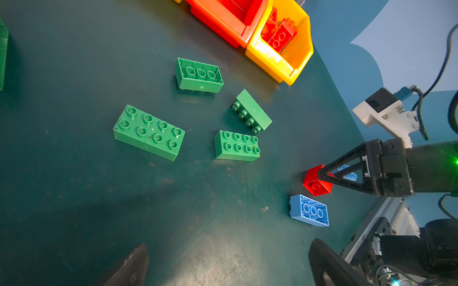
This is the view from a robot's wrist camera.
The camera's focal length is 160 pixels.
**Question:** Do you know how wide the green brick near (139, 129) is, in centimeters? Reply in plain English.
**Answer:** The physical width of the green brick near (139, 129) comes out to 3.5 cm.

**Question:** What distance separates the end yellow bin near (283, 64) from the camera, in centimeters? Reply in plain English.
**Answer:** Along the camera's viewing axis, the end yellow bin near (283, 64) is 31.5 cm out.

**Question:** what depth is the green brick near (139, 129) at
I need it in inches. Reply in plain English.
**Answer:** The green brick near (139, 129) lies at roughly 6.3 in from the camera.

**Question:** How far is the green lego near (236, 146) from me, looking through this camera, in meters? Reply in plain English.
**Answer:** The camera sees the green lego near (236, 146) at a depth of 0.214 m.

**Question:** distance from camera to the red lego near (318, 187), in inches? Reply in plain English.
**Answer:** The camera is separated from the red lego near (318, 187) by 11.2 in.

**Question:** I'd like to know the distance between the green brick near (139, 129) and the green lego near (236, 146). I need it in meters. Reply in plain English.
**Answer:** The distance of the green brick near (139, 129) from the green lego near (236, 146) is about 0.115 m.

